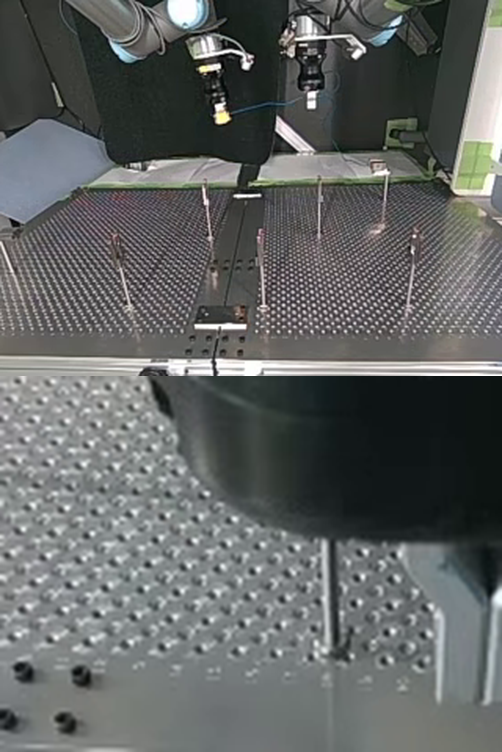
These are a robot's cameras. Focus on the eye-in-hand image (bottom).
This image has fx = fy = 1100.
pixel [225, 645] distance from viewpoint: 59.7 centimeters.
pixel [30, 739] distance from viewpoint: 56.3 centimeters.
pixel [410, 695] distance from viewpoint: 56.4 centimeters.
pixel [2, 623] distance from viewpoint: 62.0 centimeters.
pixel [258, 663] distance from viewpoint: 58.7 centimeters.
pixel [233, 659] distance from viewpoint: 59.0 centimeters.
